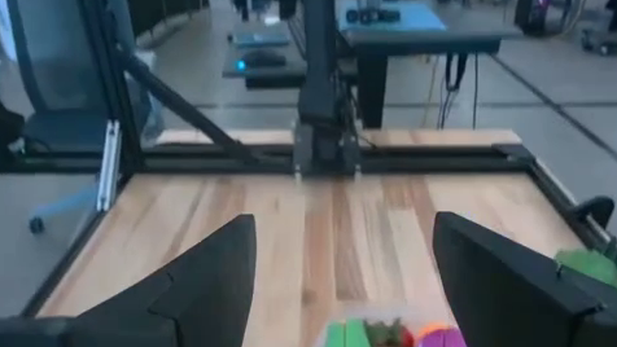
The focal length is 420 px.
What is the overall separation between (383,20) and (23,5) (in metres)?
1.445

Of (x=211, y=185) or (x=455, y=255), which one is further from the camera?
(x=211, y=185)

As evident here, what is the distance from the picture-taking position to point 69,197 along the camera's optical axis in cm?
218.1

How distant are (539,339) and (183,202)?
68.1 centimetres

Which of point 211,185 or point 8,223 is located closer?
point 211,185

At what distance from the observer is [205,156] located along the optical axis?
80.2 centimetres

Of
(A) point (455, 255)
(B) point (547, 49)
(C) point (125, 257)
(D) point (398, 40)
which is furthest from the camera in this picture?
(B) point (547, 49)

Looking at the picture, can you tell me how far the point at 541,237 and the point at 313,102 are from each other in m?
0.406

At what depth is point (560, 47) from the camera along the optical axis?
446.8 cm

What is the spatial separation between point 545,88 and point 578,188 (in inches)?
59.39

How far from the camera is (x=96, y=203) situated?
0.721 meters

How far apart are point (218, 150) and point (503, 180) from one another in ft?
1.740

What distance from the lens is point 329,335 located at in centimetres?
39.6

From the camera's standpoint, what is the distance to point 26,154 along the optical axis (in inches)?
31.19

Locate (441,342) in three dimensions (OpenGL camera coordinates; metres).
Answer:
(0.117, -0.149, -0.375)

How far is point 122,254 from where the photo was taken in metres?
0.597

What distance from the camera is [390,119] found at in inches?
109.41

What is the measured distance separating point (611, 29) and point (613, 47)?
23.4 centimetres

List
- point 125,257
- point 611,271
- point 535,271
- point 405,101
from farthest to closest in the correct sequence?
point 405,101
point 125,257
point 611,271
point 535,271

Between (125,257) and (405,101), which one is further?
(405,101)

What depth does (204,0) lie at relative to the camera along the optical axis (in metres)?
5.212

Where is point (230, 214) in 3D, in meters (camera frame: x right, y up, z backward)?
(-0.125, -0.065, -0.674)

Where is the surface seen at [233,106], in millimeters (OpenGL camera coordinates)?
(-550, 493, -3082)
